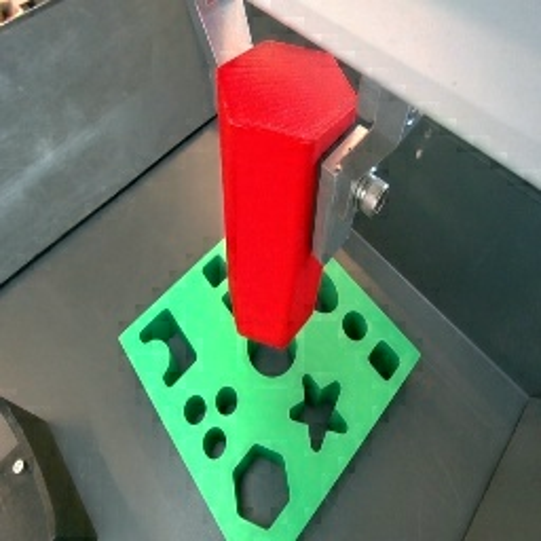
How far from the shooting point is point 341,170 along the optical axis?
108 mm

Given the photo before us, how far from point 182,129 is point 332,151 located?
48.2cm

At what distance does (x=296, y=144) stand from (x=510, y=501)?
0.350 metres

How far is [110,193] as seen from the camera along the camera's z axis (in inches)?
19.59

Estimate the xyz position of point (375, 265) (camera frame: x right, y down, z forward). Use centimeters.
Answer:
(15.0, -0.5, 44.6)

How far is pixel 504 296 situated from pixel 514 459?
0.123m

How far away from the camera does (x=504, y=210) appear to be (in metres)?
0.300

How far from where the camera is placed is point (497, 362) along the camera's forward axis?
382mm

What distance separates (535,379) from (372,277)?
0.624ft

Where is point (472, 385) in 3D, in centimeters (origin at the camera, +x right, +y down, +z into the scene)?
(24.0, 10.0, 37.7)

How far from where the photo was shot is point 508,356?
368mm

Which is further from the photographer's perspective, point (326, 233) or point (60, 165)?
point (60, 165)

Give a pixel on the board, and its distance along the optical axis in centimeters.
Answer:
[370,402], 32.4 centimeters

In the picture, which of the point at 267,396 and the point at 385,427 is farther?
the point at 385,427

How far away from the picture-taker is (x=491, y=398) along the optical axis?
37.2cm

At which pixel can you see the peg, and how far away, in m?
(271,254), 0.133 m

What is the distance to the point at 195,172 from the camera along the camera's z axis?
1.719 feet

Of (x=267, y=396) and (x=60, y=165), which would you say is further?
(x=60, y=165)

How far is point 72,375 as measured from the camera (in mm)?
391
